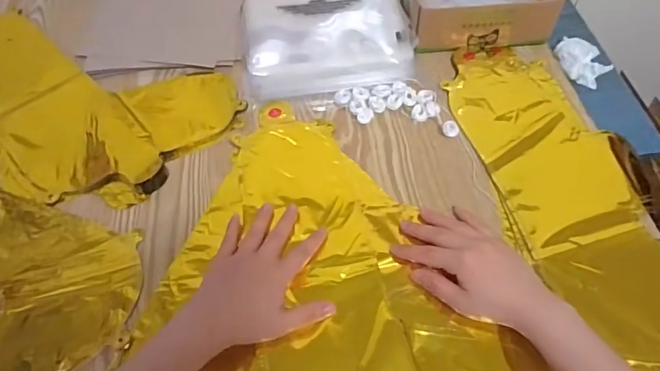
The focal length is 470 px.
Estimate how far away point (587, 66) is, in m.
0.599
